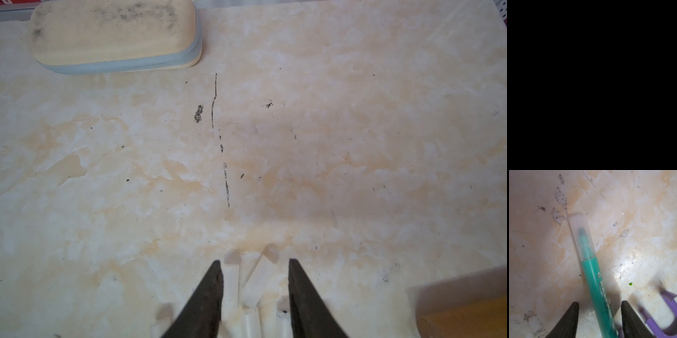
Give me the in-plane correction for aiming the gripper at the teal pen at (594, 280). Left: 4 mm and up: 30 mm.
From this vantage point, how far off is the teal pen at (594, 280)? Approx. 83 mm.
